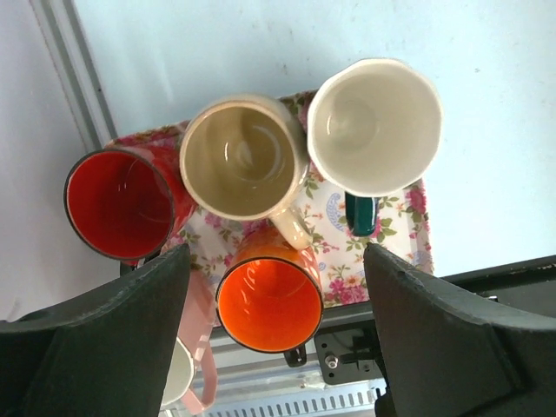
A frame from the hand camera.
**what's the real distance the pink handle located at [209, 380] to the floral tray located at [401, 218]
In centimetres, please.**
24.2 centimetres

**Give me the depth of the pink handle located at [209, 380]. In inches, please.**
12.6 inches

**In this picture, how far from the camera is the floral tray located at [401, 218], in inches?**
13.2 inches

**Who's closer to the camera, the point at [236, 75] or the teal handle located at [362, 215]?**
the teal handle located at [362, 215]

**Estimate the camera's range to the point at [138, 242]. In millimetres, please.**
288 millimetres

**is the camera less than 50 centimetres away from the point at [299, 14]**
yes

